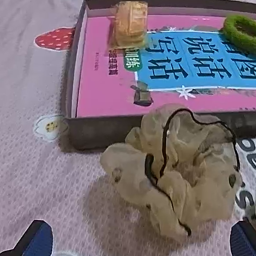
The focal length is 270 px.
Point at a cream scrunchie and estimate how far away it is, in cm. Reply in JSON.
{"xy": [178, 167], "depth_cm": 17.0}
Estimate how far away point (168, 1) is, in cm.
33.9
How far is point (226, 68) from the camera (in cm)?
28.3
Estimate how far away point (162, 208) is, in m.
0.130
